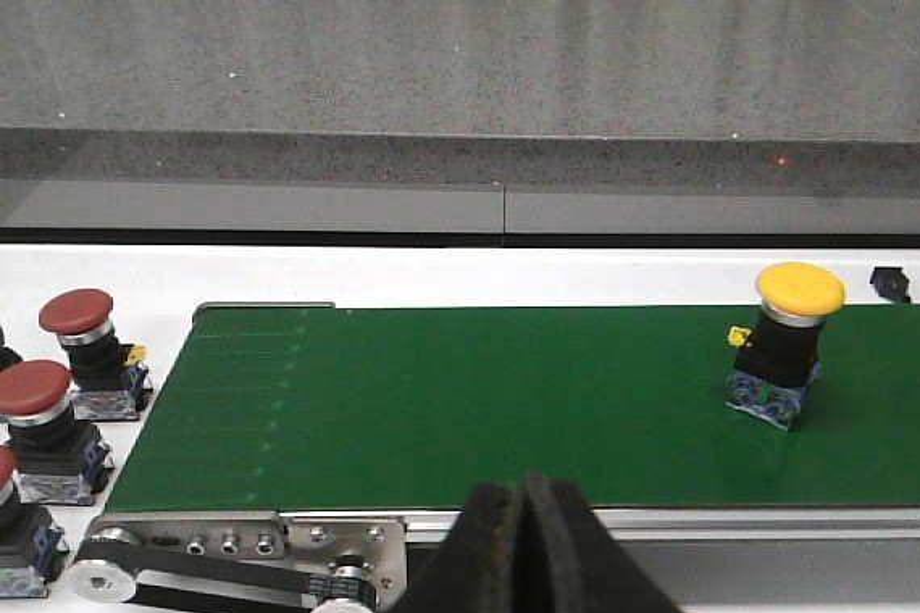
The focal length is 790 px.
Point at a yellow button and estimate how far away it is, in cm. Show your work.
Location: (801, 289)
Opposite edges: (757, 288), (844, 288)
Size in pixels = 844 - 757 = 87 px
Actual size ≈ 3.9 cm
Depth = focal length * actual size / size in pixels = 790 * 3.9 / 87 = 35.4 cm
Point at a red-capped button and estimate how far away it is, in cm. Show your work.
Location: (81, 310)
Opposite edges: (41, 312), (110, 312)
Size in pixels = 110 - 41 = 69 px
Actual size ≈ 3.6 cm
Depth = focal length * actual size / size in pixels = 790 * 3.6 / 69 = 41.2 cm
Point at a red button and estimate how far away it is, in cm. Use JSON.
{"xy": [8, 460], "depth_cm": 35.2}
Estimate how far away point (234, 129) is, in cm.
57.8
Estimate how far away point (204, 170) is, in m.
0.60
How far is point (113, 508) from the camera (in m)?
0.34
